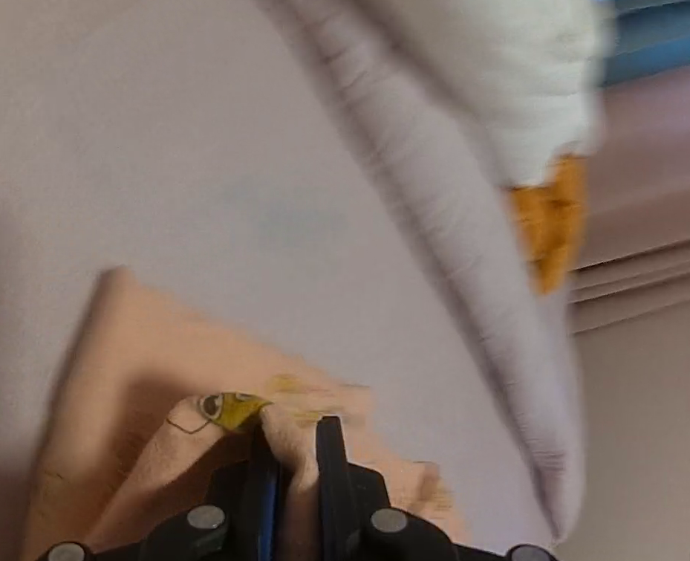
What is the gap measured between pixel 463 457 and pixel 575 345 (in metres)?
1.15

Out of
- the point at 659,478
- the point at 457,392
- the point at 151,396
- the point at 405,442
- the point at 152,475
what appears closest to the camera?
the point at 152,475

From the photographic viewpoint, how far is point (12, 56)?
0.11m

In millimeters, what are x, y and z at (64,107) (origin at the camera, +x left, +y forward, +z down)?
(97, 132, -64)

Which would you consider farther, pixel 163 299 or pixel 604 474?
pixel 604 474

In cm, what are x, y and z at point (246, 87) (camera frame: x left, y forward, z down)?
(5.2, 23.1, -10.7)

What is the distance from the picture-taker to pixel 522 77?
0.943 feet

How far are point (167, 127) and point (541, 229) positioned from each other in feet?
1.56

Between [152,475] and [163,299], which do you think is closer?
[152,475]

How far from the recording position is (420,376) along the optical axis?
12.76 inches

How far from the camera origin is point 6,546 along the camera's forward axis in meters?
0.08

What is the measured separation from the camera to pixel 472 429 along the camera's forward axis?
15.77 inches

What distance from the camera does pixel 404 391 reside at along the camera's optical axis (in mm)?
297

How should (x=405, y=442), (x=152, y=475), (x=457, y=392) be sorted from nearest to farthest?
(x=152, y=475) → (x=405, y=442) → (x=457, y=392)

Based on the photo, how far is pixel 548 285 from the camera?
1.913ft

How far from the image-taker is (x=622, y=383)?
3.805 ft

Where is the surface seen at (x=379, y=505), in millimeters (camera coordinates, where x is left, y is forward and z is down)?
(-8, 82, 44)

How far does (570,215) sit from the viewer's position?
1.788 ft

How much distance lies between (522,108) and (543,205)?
23.0cm

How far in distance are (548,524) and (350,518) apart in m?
0.79

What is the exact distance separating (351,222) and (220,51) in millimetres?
132

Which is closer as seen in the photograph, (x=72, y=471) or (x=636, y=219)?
(x=72, y=471)

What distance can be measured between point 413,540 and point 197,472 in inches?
2.26
